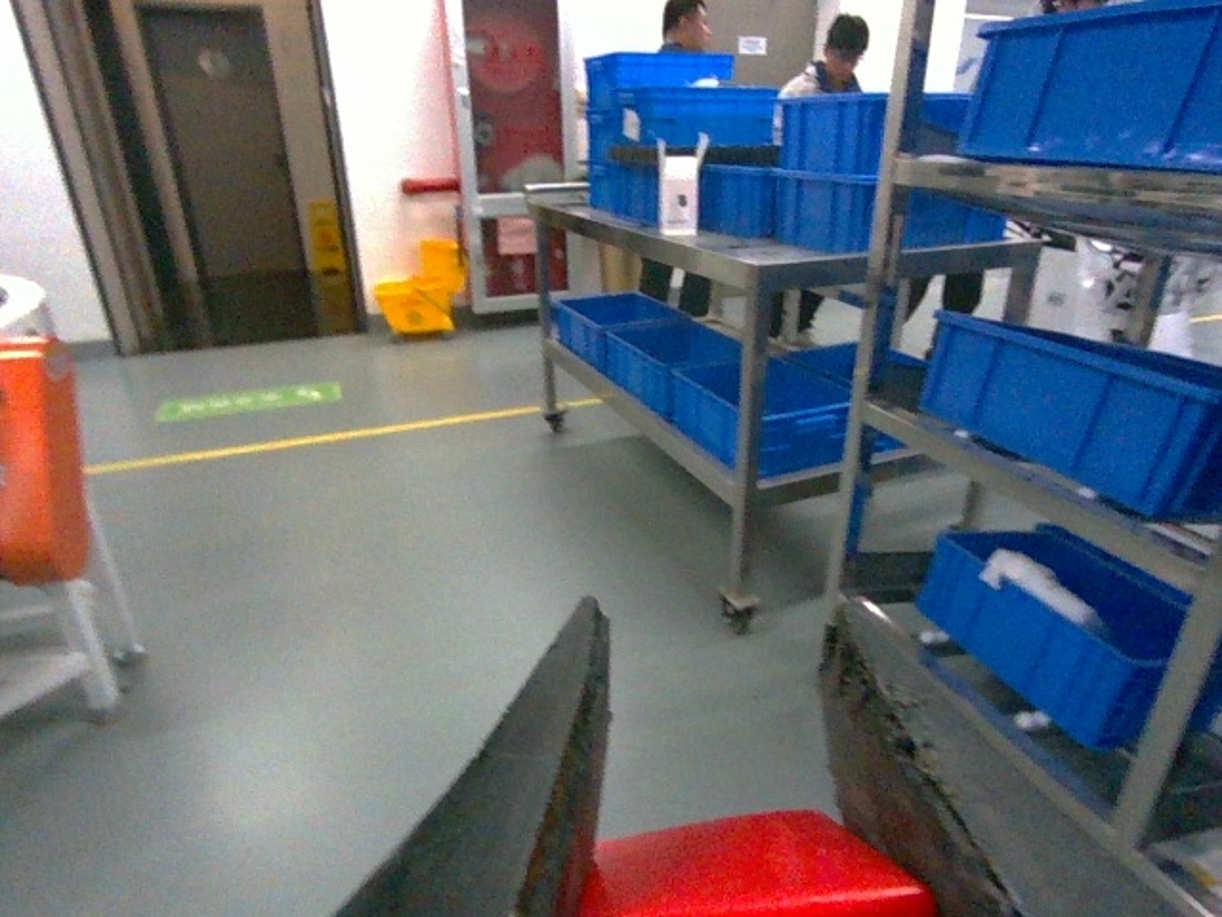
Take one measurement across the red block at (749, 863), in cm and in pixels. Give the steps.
Physical size ≈ 2.9 cm
Edge pixels: (594, 863), (894, 863)
Apparent size = 894 - 594 = 300 px
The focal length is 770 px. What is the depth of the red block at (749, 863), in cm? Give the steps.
Distance = focal length × physical size / apparent size = 770 × 2.9 / 300 = 7.4 cm
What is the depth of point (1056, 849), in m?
0.061
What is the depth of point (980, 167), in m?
1.089
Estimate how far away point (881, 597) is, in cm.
163.0
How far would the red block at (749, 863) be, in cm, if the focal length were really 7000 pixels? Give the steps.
Distance = focal length × physical size / apparent size = 7000 × 2.9 / 300 = 67.7 cm
